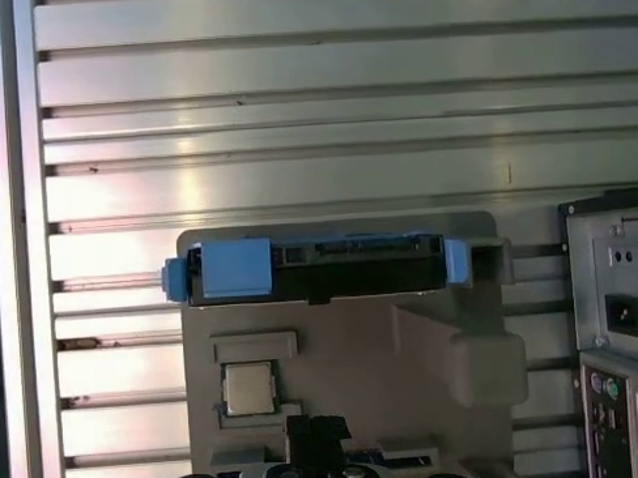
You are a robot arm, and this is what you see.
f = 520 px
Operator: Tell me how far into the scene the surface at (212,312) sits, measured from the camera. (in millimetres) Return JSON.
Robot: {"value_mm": 340}
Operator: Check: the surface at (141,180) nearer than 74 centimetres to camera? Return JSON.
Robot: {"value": true}
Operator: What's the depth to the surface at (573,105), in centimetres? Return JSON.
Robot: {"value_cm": 38.1}
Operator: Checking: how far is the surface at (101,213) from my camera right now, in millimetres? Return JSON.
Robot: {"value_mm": 345}
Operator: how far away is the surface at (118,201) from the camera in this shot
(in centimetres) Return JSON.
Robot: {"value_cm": 34.6}
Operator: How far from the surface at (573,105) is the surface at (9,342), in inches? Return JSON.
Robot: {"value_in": 16.8}
